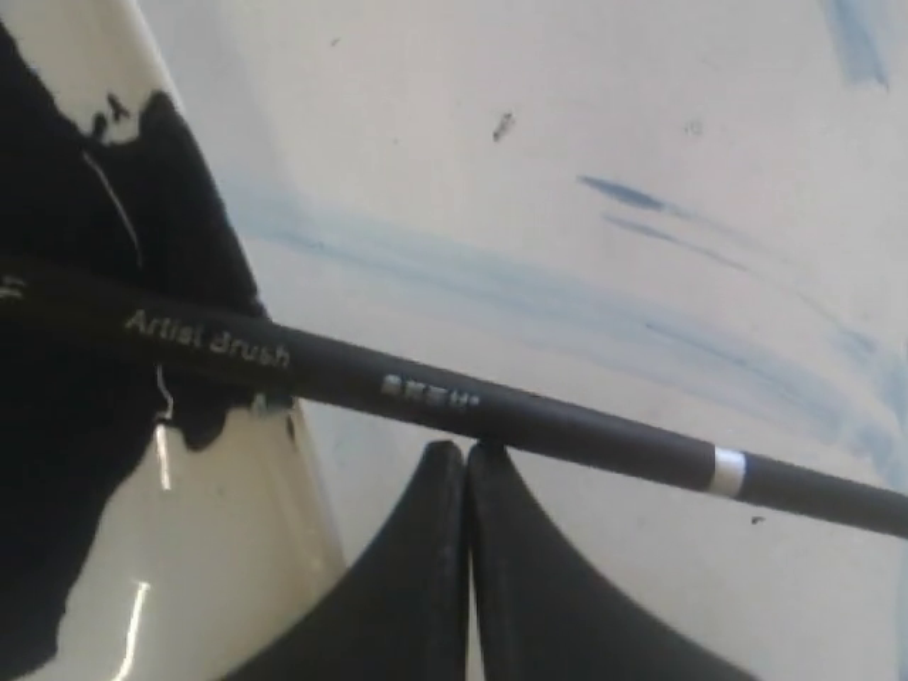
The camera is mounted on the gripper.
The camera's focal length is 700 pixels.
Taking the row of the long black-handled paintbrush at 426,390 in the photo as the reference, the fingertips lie below it.
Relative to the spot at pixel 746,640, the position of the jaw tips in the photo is higher.
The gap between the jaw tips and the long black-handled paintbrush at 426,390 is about 2.4 centimeters.
